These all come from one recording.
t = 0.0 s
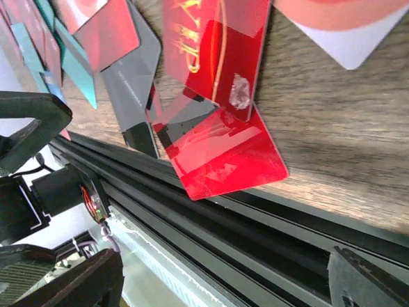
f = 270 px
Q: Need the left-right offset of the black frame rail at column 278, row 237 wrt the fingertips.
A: 3.0 centimeters to the right
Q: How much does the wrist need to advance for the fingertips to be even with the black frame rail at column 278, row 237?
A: 5.0 centimeters
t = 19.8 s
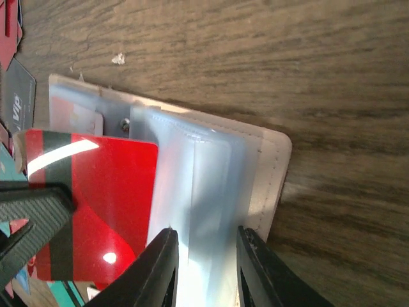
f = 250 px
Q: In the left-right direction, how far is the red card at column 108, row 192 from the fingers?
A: 4.5 centimeters to the left
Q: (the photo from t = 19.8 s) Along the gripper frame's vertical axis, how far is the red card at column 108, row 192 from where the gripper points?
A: 0.7 centimeters up
